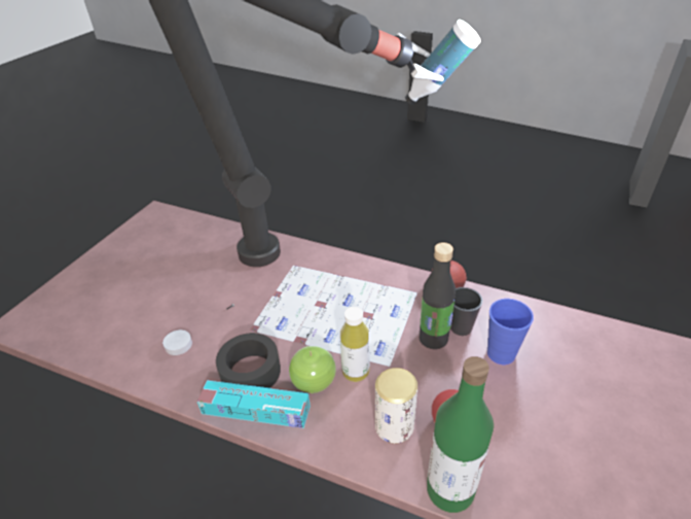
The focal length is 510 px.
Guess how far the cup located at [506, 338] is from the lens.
Around 89.3 cm.
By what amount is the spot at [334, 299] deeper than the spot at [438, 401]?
Depth difference is 27.3 cm.
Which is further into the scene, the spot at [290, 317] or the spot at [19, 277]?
Probably the spot at [19, 277].
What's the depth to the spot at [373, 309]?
It's 107.9 cm away.
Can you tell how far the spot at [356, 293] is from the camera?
Maybe 111.7 cm.
